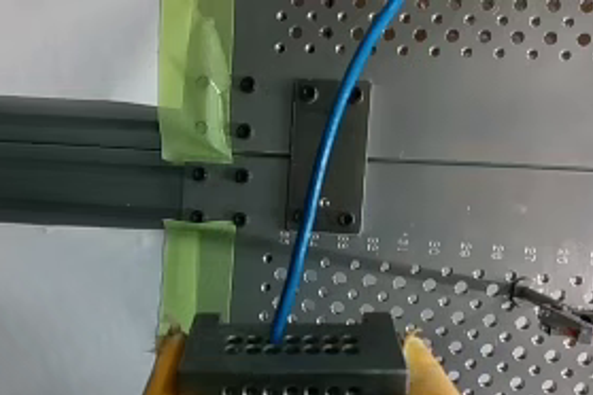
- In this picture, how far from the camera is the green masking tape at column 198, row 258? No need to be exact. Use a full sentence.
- The camera is separated from the green masking tape at column 198, row 258 by 444 millimeters.
